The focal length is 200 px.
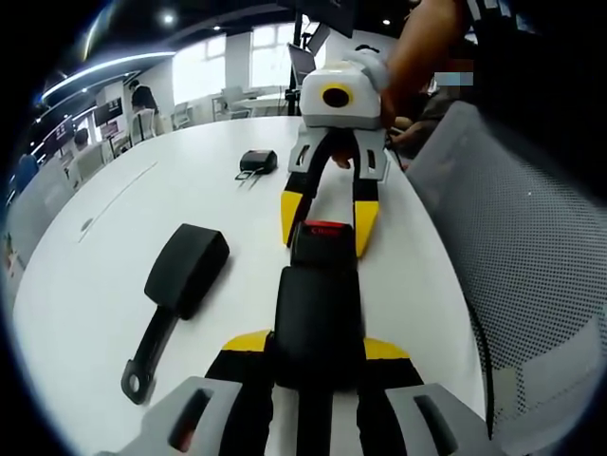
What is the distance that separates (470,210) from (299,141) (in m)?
0.201

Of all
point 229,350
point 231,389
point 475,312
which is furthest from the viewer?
point 475,312

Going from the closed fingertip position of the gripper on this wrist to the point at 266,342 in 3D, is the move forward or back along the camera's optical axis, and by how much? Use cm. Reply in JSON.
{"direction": "back", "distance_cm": 2.1}

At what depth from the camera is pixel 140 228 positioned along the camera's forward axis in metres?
0.194

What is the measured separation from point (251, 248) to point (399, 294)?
0.136 metres

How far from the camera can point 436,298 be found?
14.6cm

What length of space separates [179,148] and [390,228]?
22.43 inches

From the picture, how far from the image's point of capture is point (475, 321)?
126 mm

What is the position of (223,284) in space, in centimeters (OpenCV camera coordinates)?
(-7.3, 3.4, 15.1)

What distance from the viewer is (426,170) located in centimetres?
26.8

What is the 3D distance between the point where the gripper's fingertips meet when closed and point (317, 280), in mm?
36

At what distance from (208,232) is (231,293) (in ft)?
0.175

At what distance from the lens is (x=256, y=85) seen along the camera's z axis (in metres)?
3.150

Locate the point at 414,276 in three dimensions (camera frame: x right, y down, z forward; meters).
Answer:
(0.092, 0.030, 0.163)

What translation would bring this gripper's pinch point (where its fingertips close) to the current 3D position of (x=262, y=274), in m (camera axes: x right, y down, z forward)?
(-0.045, -0.033, 0.045)

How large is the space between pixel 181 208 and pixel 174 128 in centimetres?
436.7

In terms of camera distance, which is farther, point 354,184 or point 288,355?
point 354,184

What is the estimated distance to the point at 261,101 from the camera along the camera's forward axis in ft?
5.340

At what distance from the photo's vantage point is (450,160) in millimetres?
213

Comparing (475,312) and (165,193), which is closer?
(475,312)

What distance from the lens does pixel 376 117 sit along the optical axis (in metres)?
0.153

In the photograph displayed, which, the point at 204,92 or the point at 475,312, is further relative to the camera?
the point at 204,92

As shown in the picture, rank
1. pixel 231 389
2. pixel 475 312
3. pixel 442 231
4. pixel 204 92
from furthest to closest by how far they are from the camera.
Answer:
pixel 204 92 > pixel 442 231 > pixel 475 312 > pixel 231 389

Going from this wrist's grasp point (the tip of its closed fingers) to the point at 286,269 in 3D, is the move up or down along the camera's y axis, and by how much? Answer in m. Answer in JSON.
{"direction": "up", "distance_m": 0.042}

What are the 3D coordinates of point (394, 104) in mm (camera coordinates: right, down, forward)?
(96, -163, 182)

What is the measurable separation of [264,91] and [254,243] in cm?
443.4

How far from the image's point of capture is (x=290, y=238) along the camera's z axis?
0.593 feet
